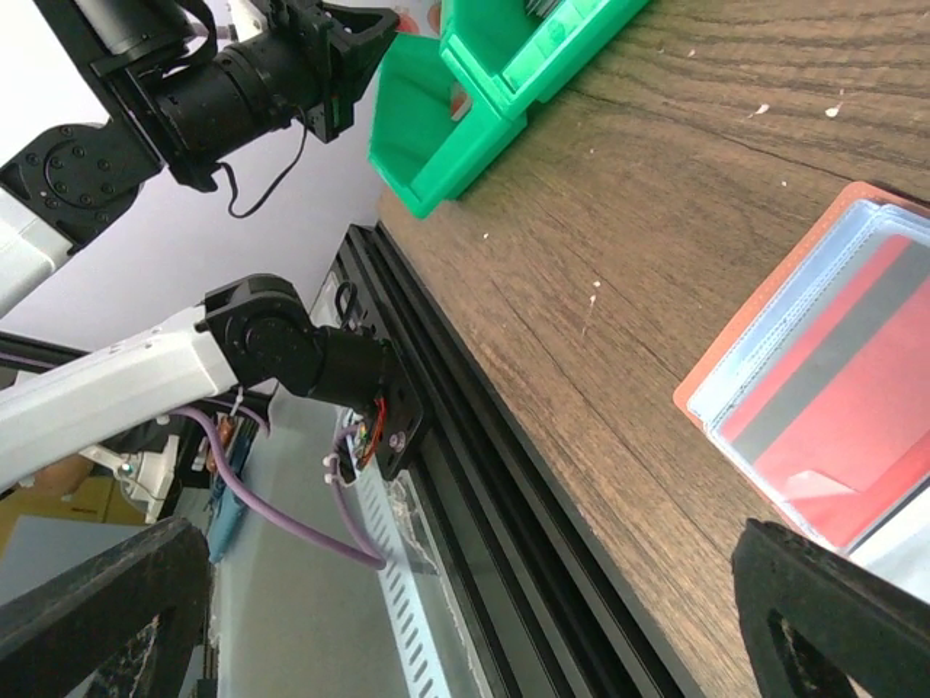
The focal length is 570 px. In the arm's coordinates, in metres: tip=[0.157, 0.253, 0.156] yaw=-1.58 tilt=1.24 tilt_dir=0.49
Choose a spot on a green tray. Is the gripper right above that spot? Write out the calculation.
Green tray: at (512, 58)
Where the gripper would land: (871, 614)
Error right in the picture: about -0.077 m
Error up in the picture: about 0.325 m
Picture right, in the arm's axes = (cos(yaw), sin(yaw)) = (cos(-1.58), sin(-1.58)) = (-0.009, -1.000)
Picture up, in the arm's axes = (-sin(yaw), cos(yaw)) = (1.000, -0.009)
Move = error right * picture right + error up * picture up = -0.077 * (-0.009, -1.000) + 0.325 * (1.000, -0.009) = (0.326, 0.074) m
New position = tip + move = (0.157, 0.253) + (0.326, 0.074) = (0.483, 0.327) m
Length of the move = sqrt(0.326^2 + 0.074^2) = 0.334 m
Lined up (within 0.02 m)? 0.334 >= 0.02, so no
